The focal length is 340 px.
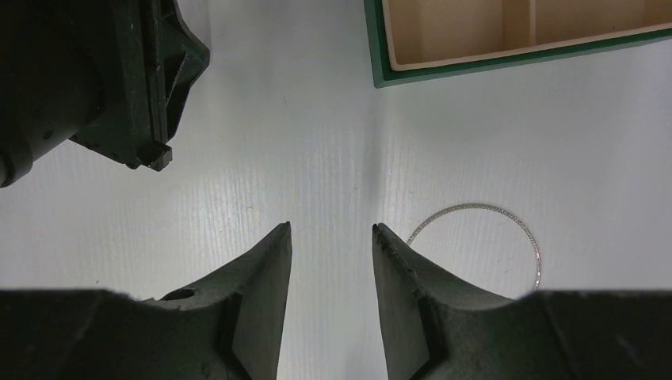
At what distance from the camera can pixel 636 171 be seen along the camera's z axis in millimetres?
232

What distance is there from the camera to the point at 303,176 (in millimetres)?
239

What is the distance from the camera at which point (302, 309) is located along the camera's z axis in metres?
0.264

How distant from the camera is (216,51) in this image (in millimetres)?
221

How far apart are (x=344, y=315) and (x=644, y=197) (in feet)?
0.751

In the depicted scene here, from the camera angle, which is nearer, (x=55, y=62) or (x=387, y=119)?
(x=55, y=62)

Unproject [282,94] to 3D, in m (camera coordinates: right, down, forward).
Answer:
(-0.034, -0.064, 0.227)

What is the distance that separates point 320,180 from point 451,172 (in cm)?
9.0

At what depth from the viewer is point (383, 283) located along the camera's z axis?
4.32 inches

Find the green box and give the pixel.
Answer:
(374, 47)

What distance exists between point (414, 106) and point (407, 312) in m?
0.176

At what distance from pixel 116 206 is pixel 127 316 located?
0.828 ft

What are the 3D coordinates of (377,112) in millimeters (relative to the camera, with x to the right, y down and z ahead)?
(29, -53, 228)

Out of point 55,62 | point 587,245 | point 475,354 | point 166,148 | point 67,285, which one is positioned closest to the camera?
point 475,354

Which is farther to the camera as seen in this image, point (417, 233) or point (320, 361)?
point (320, 361)

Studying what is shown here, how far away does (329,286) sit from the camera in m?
0.259

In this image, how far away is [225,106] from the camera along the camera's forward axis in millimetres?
229

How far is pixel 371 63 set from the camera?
22.1cm
